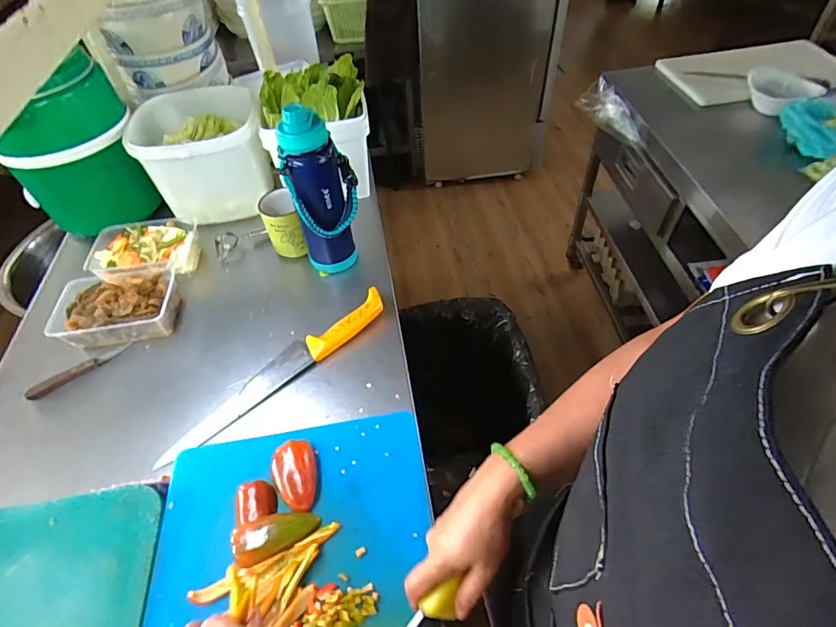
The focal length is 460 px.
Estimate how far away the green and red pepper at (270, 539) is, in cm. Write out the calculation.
Edges: (233, 558), (318, 516)
Physical size ≈ 10.4 cm
Size in the image = √((318 - 233)² + (558 - 516)²) = 95 px
Distance from the camera = focal length × physical size / size in the image = 460 × 10.4 / 95 = 50.4 cm
